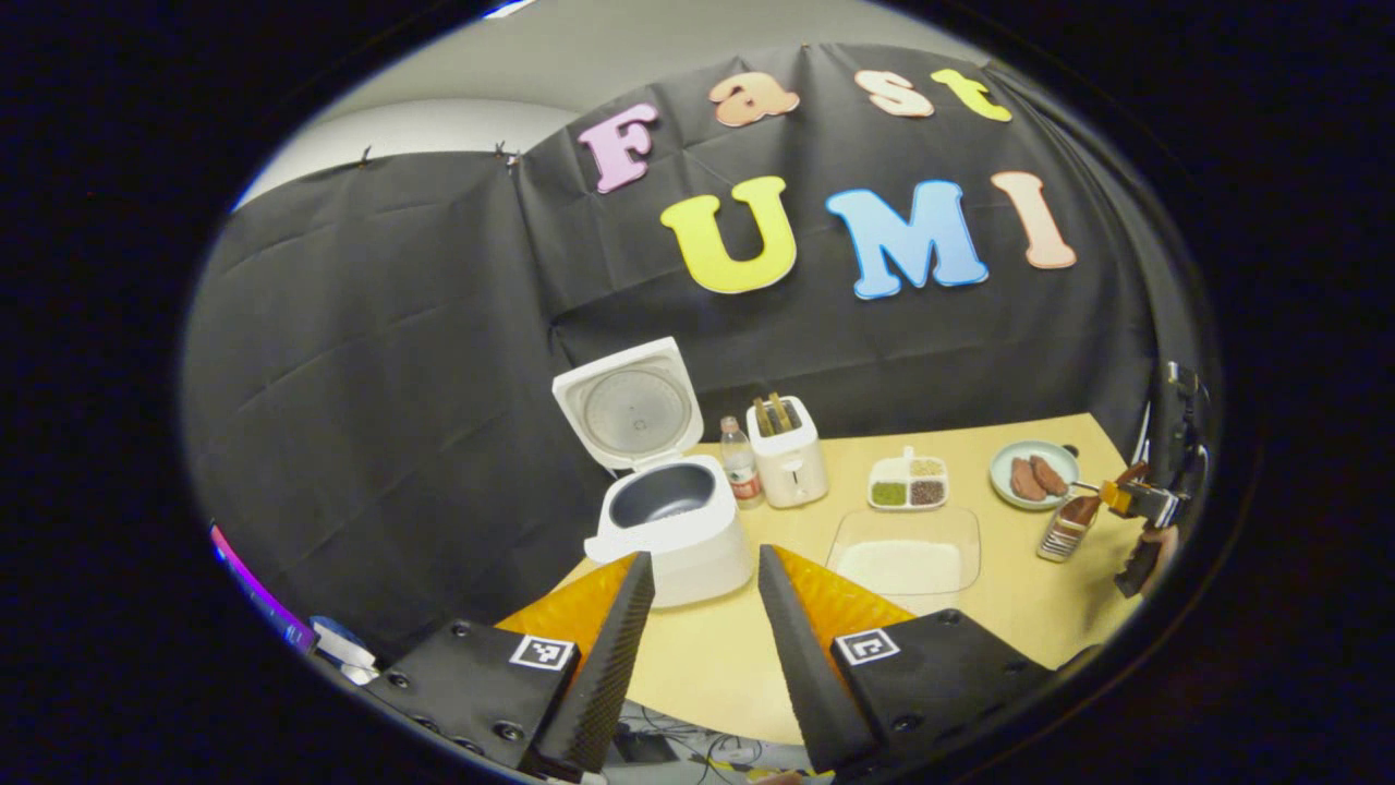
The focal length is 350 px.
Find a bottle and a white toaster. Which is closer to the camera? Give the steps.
Bottle: pixel (741, 463), depth ≈ 74.3 cm
White toaster: pixel (786, 454), depth ≈ 67.5 cm
Depths: 67.5 < 74.3
Closer: white toaster
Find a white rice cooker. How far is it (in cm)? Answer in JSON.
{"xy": [678, 534], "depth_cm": 48.0}
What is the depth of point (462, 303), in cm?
90.5
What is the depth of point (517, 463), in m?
1.008
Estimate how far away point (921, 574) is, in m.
0.409
